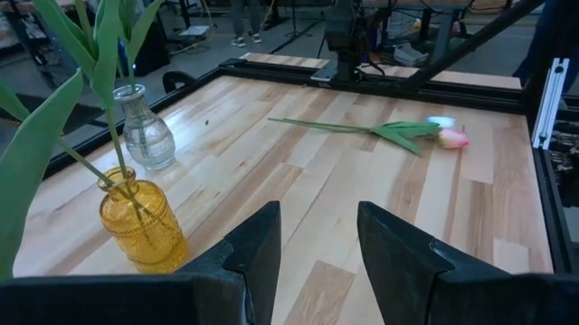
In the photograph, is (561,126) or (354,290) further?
(561,126)

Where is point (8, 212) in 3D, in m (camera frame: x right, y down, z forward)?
(-0.110, 0.018, 0.112)

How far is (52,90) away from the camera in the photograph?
3.013m

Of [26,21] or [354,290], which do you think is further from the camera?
[26,21]

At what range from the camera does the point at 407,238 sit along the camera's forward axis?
7.4 centimetres

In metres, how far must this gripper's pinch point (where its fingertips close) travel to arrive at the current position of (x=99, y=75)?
0.201

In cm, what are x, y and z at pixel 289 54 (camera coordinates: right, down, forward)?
(-3.8, -125.9, 331.8)

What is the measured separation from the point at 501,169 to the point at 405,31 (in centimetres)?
287.7

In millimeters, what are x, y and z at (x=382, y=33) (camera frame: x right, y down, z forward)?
(763, -1119, 2475)

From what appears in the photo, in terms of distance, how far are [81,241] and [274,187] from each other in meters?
0.268

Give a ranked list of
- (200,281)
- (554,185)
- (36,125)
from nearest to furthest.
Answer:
(200,281), (36,125), (554,185)

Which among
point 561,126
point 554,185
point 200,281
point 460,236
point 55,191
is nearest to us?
point 200,281

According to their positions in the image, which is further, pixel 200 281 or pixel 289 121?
pixel 289 121

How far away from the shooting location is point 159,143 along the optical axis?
47.9 centimetres

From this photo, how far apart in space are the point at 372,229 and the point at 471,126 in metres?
0.539

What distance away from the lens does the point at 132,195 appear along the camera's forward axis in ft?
0.951

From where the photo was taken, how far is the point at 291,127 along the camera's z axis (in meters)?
0.573

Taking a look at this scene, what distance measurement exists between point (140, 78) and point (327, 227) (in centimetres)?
358.0

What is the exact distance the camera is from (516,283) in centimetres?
4.0

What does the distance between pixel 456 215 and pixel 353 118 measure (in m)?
0.277

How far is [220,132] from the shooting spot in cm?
58.2

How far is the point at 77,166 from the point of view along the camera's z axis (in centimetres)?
52.5

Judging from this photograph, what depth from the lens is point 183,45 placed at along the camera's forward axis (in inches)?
159.86

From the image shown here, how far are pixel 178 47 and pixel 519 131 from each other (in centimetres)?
434.8

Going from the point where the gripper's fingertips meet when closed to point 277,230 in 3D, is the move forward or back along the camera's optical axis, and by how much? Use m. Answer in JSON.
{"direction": "back", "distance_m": 0.020}

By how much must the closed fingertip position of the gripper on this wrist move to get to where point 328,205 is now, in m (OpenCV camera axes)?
(0.040, 0.036, 0.295)

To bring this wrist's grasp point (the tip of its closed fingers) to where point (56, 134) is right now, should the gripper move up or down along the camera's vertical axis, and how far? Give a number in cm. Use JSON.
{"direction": "up", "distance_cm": 3.1}
